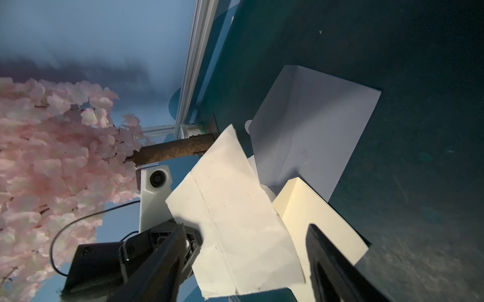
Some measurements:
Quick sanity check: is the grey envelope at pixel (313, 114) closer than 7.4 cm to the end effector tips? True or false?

false

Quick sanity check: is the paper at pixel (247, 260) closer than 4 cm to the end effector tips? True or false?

false

